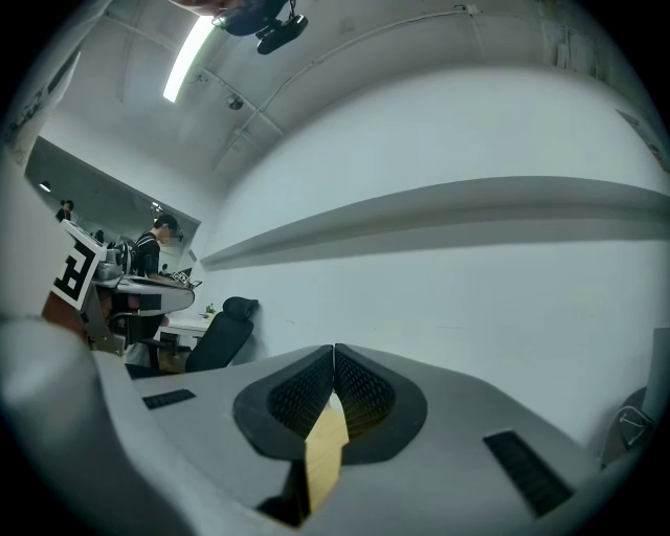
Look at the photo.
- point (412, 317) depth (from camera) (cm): 49.8
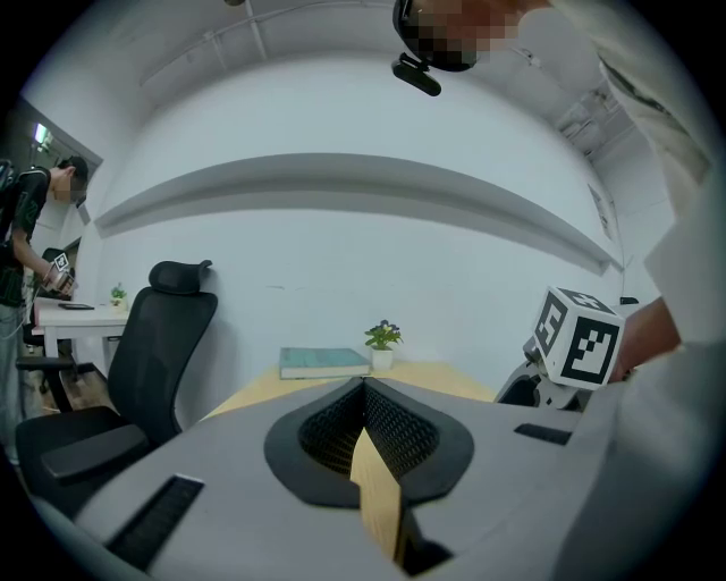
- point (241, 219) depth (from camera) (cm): 64.5
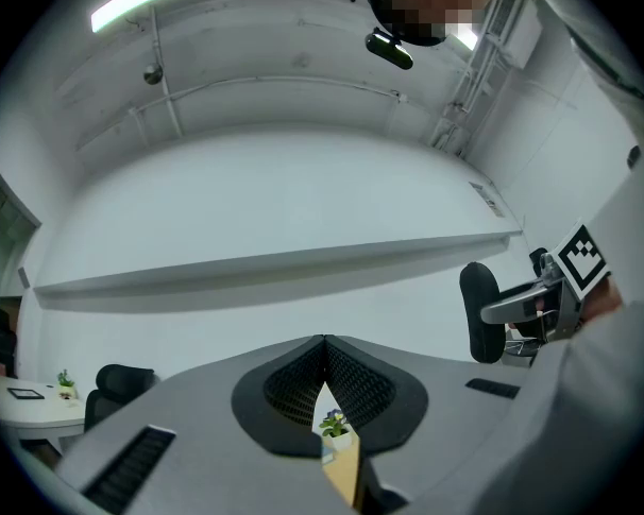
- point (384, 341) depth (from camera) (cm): 64.5
